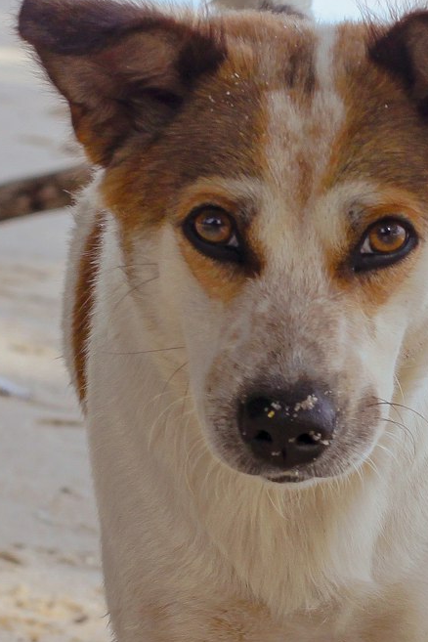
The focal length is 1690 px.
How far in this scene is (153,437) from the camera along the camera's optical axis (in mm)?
2415

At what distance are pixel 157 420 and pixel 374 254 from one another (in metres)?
0.41

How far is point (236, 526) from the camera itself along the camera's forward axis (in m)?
2.38

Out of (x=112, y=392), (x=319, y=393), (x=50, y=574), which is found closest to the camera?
(x=319, y=393)

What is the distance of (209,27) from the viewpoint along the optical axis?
2.39m

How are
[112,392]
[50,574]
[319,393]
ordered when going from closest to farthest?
[319,393] → [112,392] → [50,574]

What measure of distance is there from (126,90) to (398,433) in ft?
2.03

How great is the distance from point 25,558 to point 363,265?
1.91 meters

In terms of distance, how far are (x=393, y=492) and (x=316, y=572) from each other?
0.53 ft

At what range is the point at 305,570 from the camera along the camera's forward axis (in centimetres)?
235

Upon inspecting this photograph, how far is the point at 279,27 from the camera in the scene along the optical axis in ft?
8.14

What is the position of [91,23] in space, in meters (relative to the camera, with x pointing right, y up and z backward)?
(-0.17, 0.40, -2.28)

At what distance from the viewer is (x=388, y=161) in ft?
7.41

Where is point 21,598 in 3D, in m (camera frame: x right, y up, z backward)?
(-0.42, -0.61, -3.73)

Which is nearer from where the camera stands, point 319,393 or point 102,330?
point 319,393

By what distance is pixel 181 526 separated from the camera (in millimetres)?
2391

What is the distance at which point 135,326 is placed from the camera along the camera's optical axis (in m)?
2.46

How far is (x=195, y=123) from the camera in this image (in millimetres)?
2324

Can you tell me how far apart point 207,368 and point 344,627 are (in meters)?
0.47

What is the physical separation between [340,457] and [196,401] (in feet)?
0.68

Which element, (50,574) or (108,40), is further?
(50,574)

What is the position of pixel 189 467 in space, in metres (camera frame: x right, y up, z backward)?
(-0.03, -0.21, -2.39)
